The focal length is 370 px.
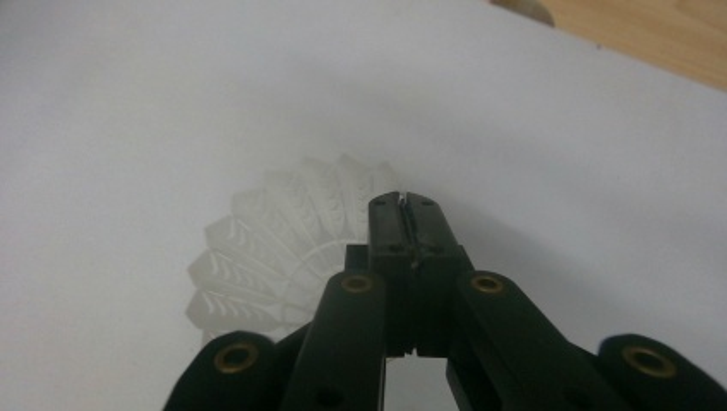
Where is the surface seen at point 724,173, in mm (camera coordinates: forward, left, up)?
(189, -185, 16)

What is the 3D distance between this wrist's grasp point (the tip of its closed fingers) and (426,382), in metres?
0.089

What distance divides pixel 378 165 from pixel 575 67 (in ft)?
0.418

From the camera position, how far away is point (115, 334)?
17.4cm

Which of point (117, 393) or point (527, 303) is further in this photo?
point (117, 393)

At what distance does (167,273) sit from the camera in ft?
0.596

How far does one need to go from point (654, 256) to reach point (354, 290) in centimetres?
17.6

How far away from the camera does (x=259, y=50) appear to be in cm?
22.0

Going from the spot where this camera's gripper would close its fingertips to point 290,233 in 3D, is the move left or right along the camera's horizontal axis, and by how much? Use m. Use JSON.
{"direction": "left", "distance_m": 0.044}

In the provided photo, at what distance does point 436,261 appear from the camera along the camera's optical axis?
0.082 meters

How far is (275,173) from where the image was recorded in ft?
0.639

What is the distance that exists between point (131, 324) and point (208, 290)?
0.128 ft

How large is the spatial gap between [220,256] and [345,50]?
135 millimetres

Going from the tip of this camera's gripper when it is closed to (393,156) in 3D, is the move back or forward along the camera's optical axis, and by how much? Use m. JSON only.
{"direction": "forward", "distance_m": 0.084}

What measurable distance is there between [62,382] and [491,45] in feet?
0.913

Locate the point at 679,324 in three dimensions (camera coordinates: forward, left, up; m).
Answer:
(0.168, -0.145, -0.054)

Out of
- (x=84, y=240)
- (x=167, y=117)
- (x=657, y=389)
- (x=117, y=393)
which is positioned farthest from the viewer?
(x=167, y=117)

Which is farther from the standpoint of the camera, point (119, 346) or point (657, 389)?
point (119, 346)

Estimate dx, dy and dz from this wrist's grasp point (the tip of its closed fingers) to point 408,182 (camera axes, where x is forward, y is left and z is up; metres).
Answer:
(0.080, -0.015, 0.020)

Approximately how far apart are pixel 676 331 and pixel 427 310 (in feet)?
0.515

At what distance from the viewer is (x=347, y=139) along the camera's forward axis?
20.1 centimetres

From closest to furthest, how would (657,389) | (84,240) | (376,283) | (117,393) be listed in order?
(657,389), (376,283), (117,393), (84,240)

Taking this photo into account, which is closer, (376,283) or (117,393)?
(376,283)

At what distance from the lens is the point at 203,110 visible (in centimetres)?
20.9

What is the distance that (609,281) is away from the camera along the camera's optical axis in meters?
0.174

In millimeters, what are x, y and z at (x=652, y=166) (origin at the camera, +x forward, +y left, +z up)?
(191, -150, 20)

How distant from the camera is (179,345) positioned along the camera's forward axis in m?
0.172
